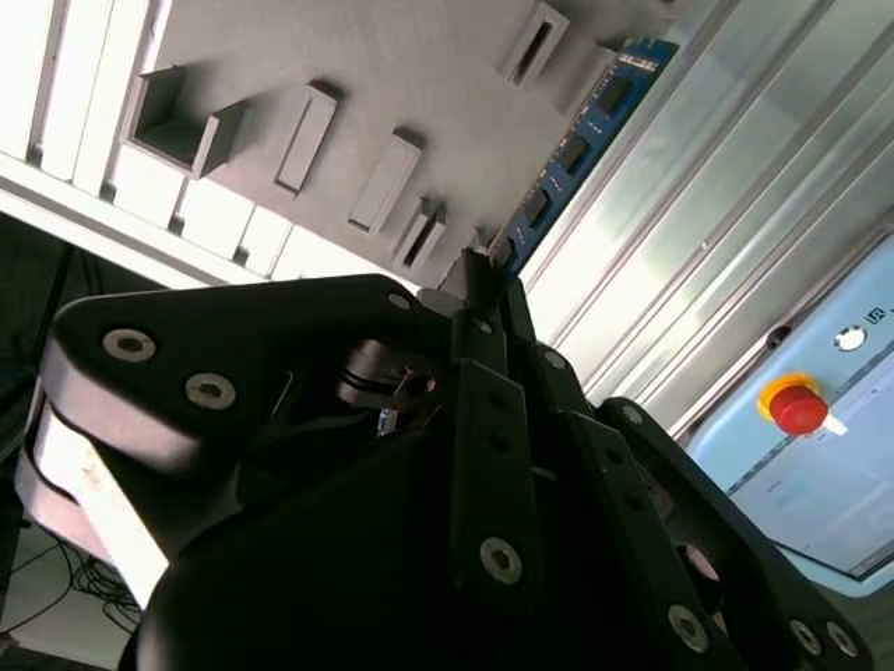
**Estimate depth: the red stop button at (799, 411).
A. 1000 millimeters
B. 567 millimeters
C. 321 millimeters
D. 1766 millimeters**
C. 321 millimeters

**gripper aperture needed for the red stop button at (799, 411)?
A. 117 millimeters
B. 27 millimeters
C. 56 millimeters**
B. 27 millimeters

